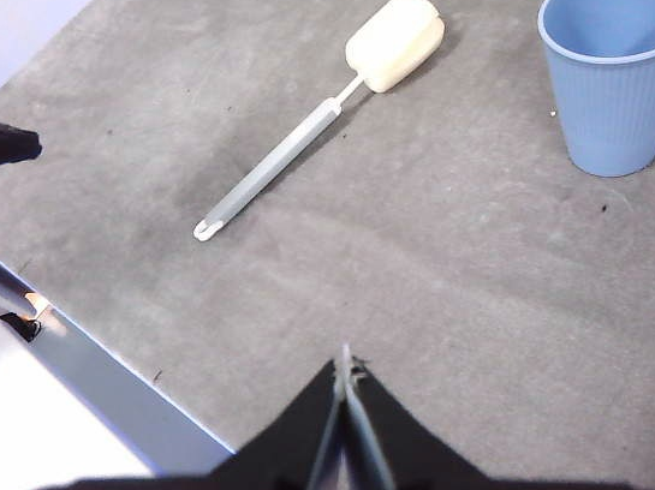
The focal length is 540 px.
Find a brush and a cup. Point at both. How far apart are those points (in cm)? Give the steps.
Brush: at (317, 127), depth ≈ 45.7 cm
Cup: at (623, 70), depth ≈ 27.1 cm
Difference in the image plane ≈ 16.3 cm
Depth difference = 45.7 − 27.1 = 18.6 cm
Total distance = √(difference in the image plane² + depth difference²) = √(16.3² + 18.6²) = 24.7 cm
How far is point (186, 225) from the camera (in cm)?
47.0
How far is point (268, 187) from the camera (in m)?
0.460
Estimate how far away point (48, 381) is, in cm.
43.6
